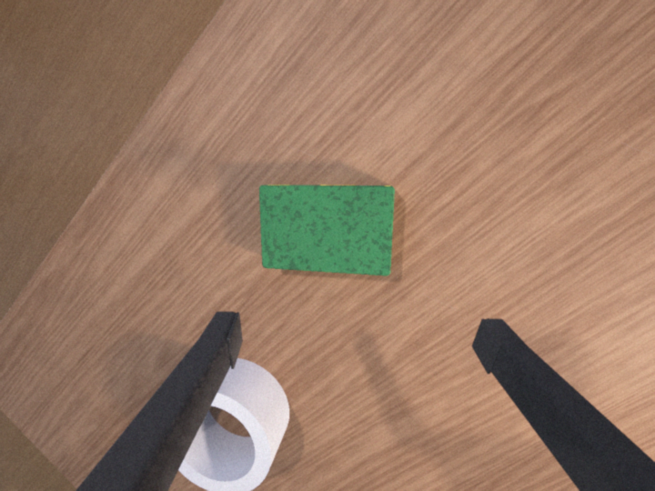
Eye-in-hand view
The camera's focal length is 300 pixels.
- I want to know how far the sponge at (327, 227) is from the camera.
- 223 mm.
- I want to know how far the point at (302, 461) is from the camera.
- 302 mm.
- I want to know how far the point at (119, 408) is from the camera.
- 337 mm.
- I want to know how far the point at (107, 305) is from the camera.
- 311 mm.
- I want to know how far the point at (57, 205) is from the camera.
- 1393 mm.
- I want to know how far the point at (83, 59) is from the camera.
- 1223 mm.
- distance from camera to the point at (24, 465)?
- 1835 mm.
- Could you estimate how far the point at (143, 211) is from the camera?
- 280 mm.
